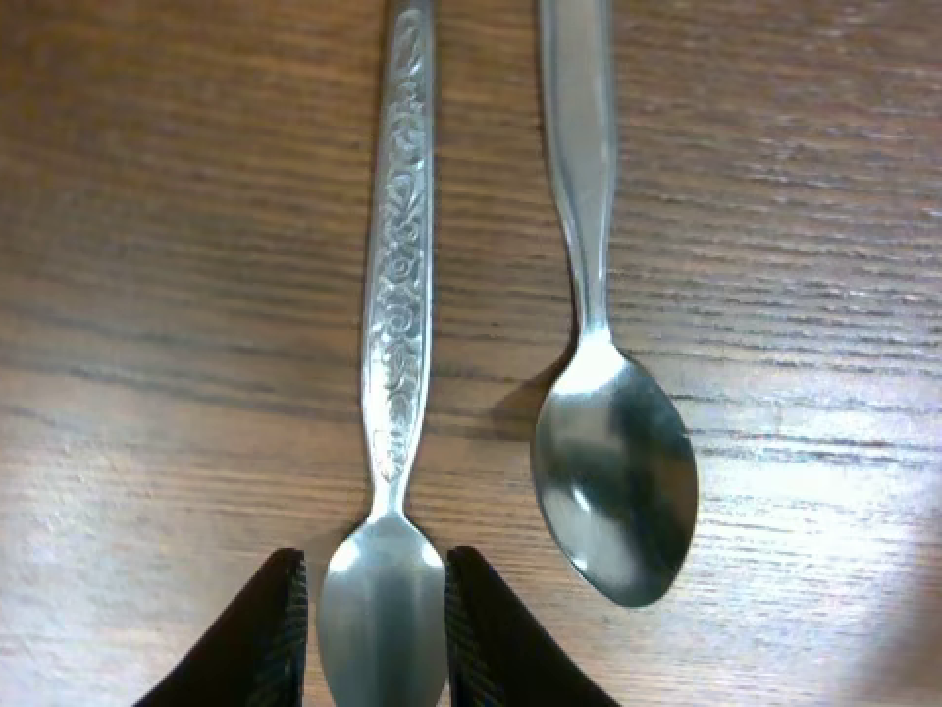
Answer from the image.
To bring the jaws onto the spoon near <611, 450> vertically in the wrist view, the gripper should travel 0.012 metres up.
The horizontal offset in the image from the tool tip to the spoon near <611, 450> is 0.039 metres to the right.
The depth of the spoon near <611, 450> is 0.105 metres.
